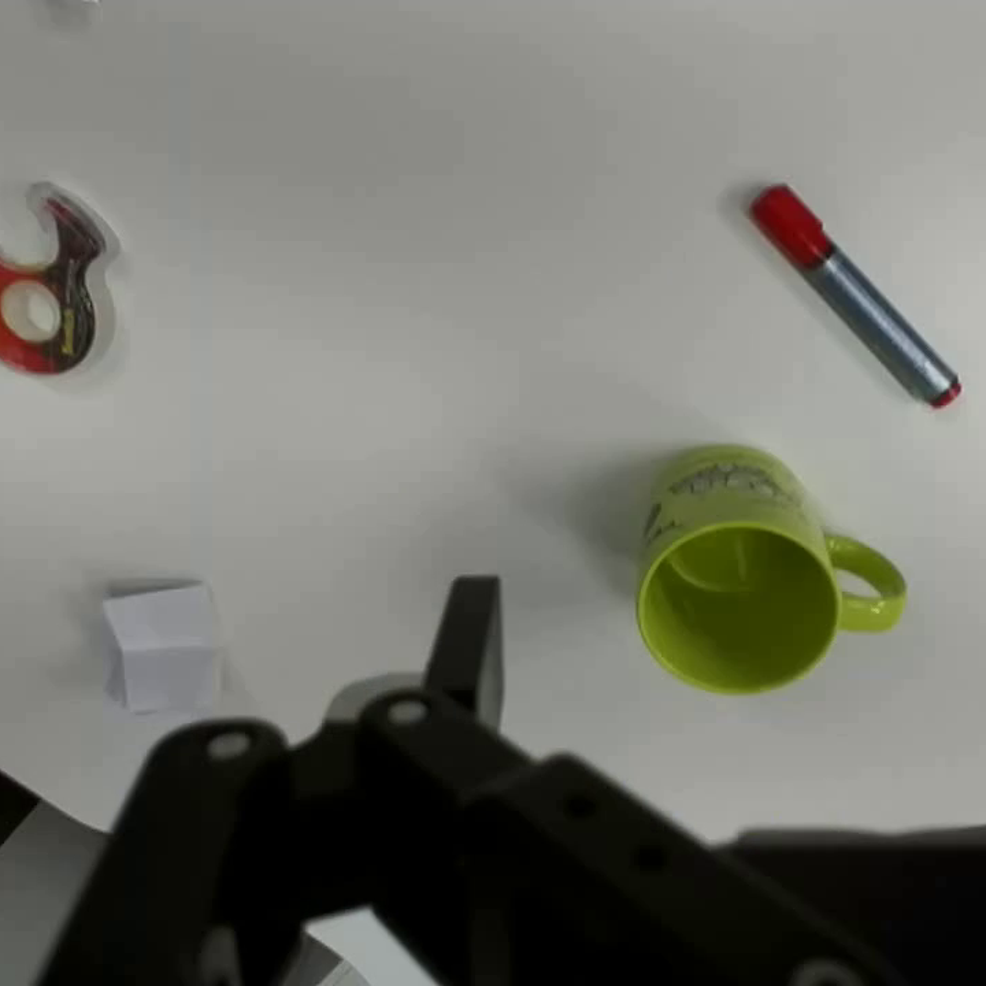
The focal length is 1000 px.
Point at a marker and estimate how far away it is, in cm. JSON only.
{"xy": [782, 214], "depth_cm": 43.0}
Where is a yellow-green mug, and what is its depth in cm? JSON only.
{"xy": [745, 607], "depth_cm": 49.2}
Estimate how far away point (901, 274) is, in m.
0.453
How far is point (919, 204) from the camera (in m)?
0.441
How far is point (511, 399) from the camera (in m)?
0.491
